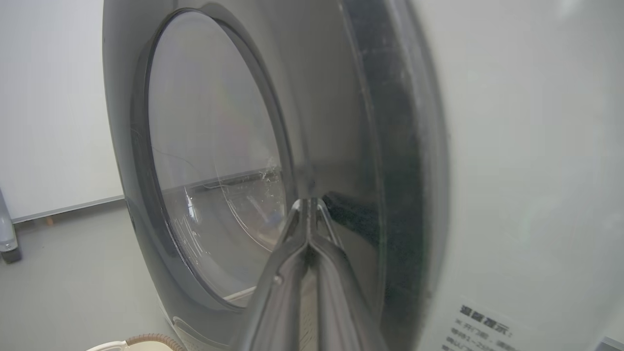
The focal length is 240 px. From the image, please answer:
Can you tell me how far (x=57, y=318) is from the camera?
1.838 ft

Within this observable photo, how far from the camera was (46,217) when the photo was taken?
94.6 cm

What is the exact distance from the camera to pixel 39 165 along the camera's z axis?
32.99 inches

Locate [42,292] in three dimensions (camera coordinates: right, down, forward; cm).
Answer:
(-73.3, 32.8, 62.3)

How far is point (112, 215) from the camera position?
1028 mm

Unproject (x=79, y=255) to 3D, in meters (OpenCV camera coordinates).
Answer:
(-0.766, 0.275, 0.776)

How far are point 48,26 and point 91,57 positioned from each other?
141 mm

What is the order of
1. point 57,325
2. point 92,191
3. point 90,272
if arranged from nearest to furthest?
1. point 57,325
2. point 90,272
3. point 92,191

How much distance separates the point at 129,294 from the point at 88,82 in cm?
77.3

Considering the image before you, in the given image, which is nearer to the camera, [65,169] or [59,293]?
[59,293]

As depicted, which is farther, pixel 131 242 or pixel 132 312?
pixel 131 242

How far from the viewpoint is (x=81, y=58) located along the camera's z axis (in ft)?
2.73

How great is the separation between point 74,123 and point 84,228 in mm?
404

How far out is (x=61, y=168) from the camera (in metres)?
0.89

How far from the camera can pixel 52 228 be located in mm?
895

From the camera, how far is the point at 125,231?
93.8 centimetres

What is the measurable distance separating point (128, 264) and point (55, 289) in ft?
0.59

